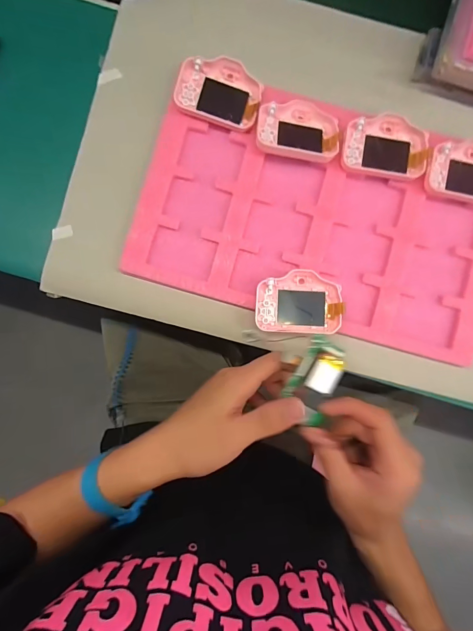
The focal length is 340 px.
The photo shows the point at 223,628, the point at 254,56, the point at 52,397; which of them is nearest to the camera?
the point at 223,628

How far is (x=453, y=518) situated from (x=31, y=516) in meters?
1.455

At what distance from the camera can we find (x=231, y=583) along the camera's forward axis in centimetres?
23.6

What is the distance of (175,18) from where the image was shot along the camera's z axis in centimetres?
37.1

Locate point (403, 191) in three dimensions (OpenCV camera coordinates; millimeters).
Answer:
(175, -130, 357)

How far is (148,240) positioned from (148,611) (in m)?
0.292

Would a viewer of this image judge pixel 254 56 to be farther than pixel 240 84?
Yes

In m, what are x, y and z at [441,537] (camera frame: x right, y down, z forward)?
(0.757, 0.818, 1.252)

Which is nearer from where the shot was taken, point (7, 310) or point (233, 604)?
point (233, 604)

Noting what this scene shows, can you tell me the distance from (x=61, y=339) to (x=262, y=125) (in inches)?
52.03

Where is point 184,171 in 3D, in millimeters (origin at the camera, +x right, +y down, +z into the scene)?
(-54, -148, 351)

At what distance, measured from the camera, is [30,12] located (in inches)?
14.30

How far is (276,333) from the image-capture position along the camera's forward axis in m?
0.335

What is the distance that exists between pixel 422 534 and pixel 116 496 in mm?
1442

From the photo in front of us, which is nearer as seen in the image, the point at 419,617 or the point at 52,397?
the point at 419,617

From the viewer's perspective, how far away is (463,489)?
121.6 centimetres

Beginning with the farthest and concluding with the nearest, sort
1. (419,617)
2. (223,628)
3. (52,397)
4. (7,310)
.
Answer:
1. (52,397)
2. (7,310)
3. (419,617)
4. (223,628)

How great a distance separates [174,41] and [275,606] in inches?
20.56

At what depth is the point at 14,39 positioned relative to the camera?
0.363 meters

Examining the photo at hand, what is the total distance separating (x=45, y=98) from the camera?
39.7cm

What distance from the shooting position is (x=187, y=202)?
35.0 centimetres

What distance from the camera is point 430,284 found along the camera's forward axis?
1.152 feet

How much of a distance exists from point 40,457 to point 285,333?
4.668ft
